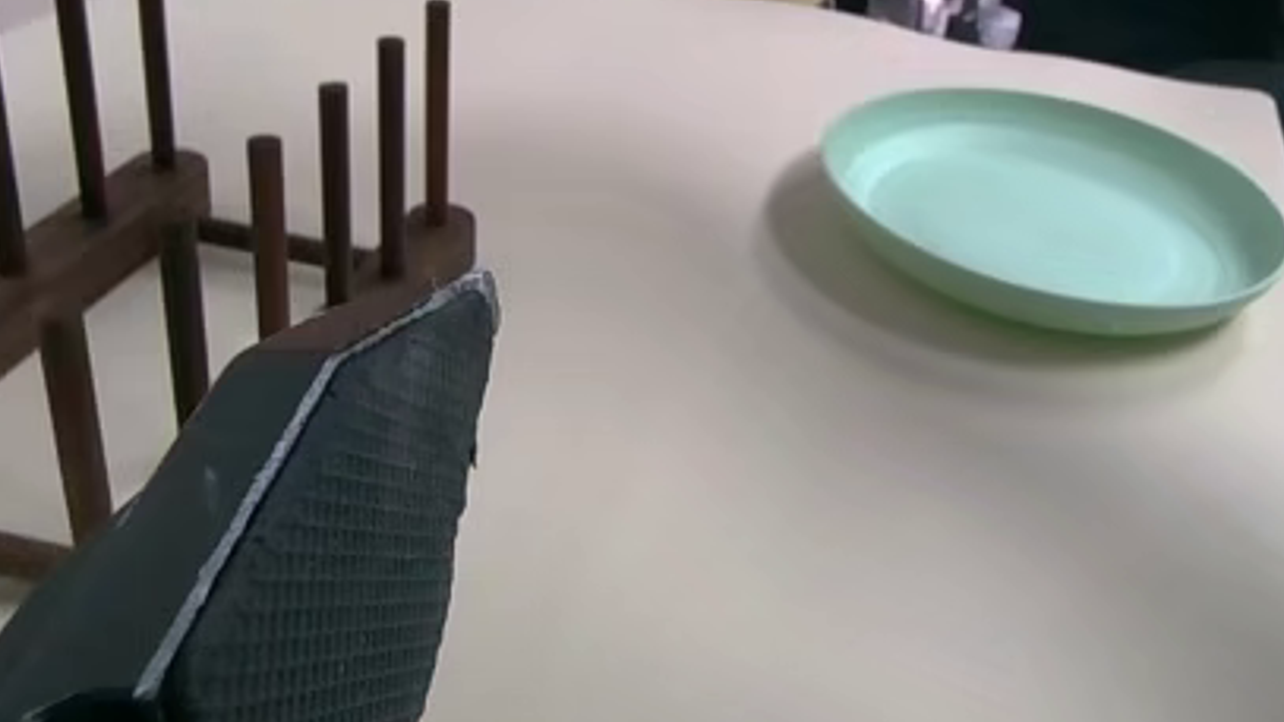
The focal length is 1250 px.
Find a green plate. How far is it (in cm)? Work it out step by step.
Pixel: (1042, 209)
Endpoints: (824, 155), (1283, 270)
Apparent span = √((1283 - 824)² + (270 - 155)²) = 473 px
Physical span ≈ 18.3 cm
Distance = focal length · physical span / apparent span = 1250 · 18.3 / 473 = 48.4 cm
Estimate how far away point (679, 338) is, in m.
0.403
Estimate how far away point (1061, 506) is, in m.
0.350
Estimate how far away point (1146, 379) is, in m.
0.415
